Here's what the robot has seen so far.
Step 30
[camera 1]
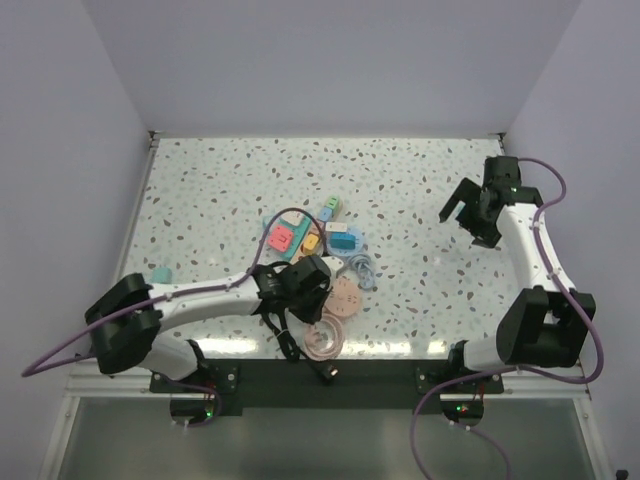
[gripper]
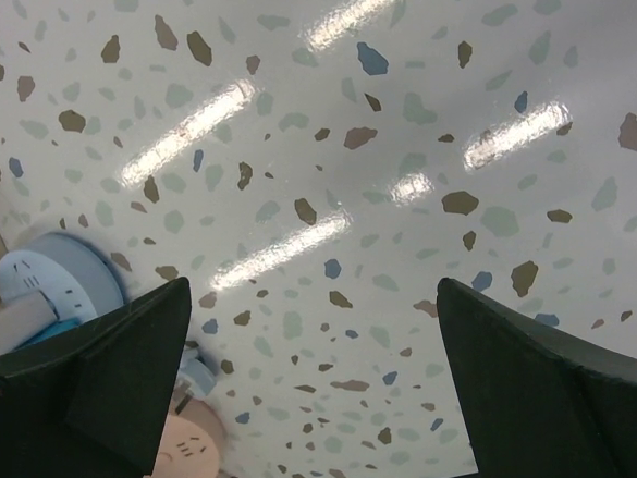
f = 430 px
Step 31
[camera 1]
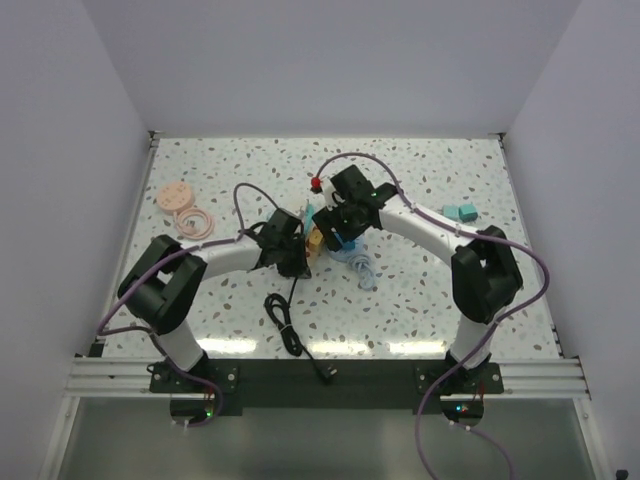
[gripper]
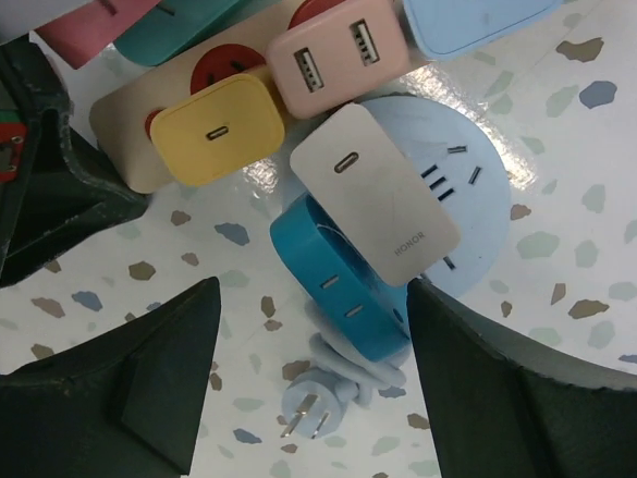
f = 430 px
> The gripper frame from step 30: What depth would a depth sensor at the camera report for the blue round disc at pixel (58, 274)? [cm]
Depth: 31.5 centimetres.
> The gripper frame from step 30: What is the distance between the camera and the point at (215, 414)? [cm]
I'd estimate 39.7 centimetres.
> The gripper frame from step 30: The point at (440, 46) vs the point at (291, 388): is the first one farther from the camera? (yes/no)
no
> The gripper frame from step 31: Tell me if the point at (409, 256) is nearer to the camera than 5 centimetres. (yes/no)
no
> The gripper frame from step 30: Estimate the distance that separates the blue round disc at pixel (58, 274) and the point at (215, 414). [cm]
I'd say 18.7 centimetres.
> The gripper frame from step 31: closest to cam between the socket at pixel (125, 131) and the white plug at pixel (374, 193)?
It's the white plug.
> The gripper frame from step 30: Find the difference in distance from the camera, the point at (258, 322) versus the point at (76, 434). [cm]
Around 25.9 centimetres deeper.
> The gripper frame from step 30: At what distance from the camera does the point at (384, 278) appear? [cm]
Roughly 29.7 centimetres.
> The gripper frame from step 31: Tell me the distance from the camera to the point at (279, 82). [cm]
Maybe 12.9 centimetres.
